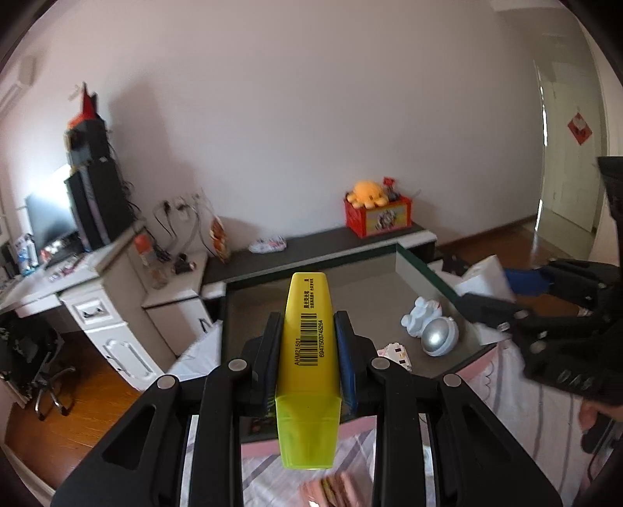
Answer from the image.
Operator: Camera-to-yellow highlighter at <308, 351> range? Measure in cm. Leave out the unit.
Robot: 9.1
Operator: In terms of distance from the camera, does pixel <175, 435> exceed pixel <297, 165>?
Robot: no
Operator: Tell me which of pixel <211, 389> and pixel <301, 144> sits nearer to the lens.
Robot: pixel <211, 389>
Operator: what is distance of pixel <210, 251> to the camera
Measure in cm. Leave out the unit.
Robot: 122.7
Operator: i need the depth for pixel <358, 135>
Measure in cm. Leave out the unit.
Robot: 115.9
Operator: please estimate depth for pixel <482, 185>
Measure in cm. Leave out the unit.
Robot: 151.4
